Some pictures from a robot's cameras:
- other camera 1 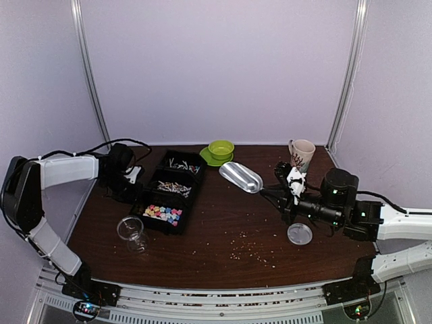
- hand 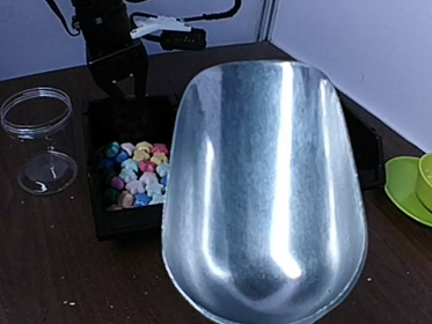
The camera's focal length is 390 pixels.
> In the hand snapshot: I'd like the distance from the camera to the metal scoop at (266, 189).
About 132 millimetres.
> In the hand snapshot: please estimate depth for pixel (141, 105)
About 489 millimetres.
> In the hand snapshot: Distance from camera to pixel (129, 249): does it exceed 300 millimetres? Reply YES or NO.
YES.
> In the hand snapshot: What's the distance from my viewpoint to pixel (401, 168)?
About 540 millimetres.
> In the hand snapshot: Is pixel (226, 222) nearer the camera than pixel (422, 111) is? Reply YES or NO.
YES.
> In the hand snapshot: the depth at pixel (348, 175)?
About 118 millimetres.
